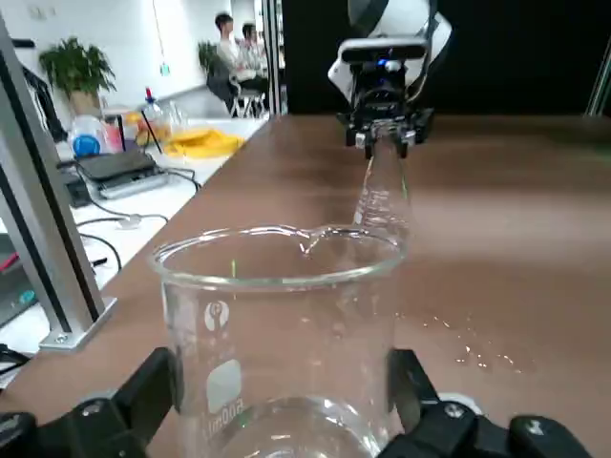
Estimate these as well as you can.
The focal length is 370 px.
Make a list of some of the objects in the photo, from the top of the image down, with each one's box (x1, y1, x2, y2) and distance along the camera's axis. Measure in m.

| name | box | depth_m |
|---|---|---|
| yellow cloth | [164, 129, 244, 158] | 1.041 |
| black electronic device | [77, 150, 168, 198] | 0.785 |
| black electronic device | [59, 166, 91, 208] | 0.711 |

